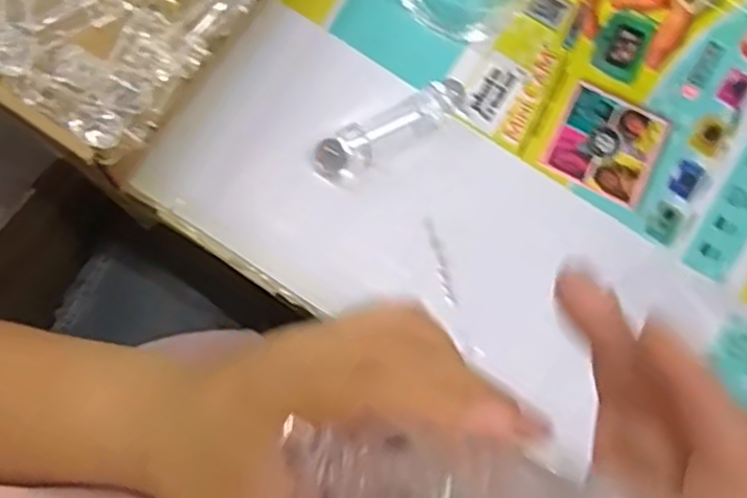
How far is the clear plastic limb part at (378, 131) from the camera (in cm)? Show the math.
Edge pixels: (316, 173), (462, 84)
Actual span ≈ 10.0 cm
Apparent span = √((462 - 316)² + (173 - 84)²) = 171 px
Focal length ≈ 760 px
Depth = focal length · actual span / apparent span = 760 · 10.0 / 171 = 44.4 cm
